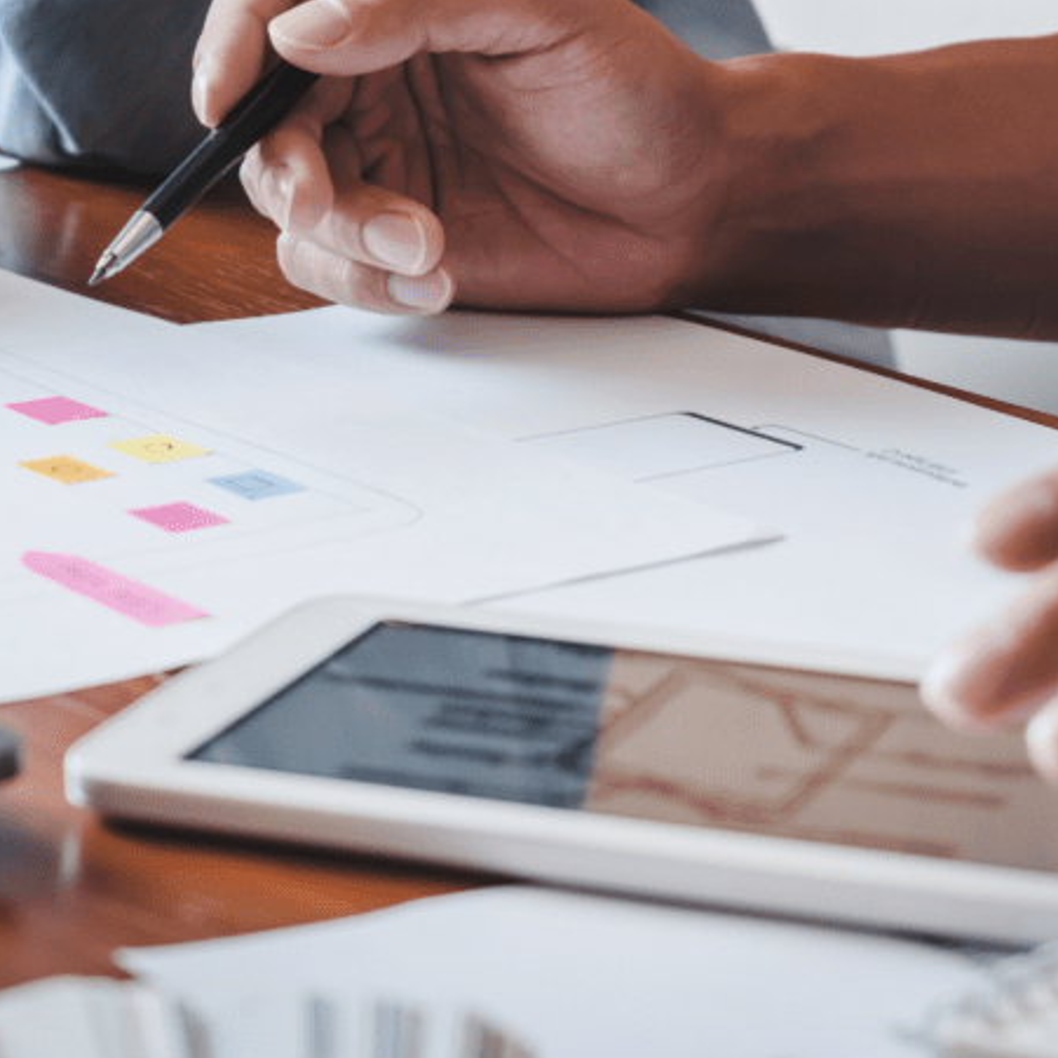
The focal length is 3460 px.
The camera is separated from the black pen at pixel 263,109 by 33.0 inches.
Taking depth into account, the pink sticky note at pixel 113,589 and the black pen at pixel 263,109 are 8.2 inches apart.
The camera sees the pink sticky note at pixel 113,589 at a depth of 26.3 inches.
